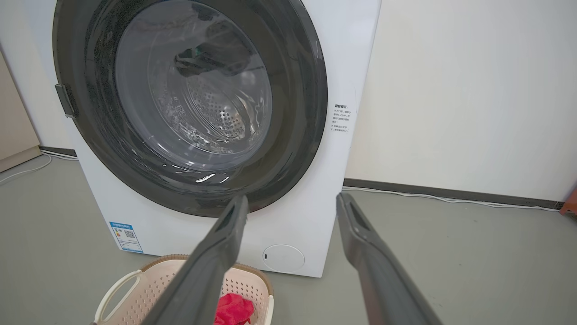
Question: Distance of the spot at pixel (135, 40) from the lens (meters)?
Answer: Approx. 0.366 m

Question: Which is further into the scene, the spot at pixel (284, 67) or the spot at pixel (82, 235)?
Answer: The spot at pixel (82, 235)

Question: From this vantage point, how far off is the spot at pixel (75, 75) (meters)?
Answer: Approx. 0.365 m

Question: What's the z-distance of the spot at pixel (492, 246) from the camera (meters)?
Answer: Approx. 0.696 m

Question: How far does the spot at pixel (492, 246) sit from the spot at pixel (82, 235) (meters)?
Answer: Approx. 1.341 m

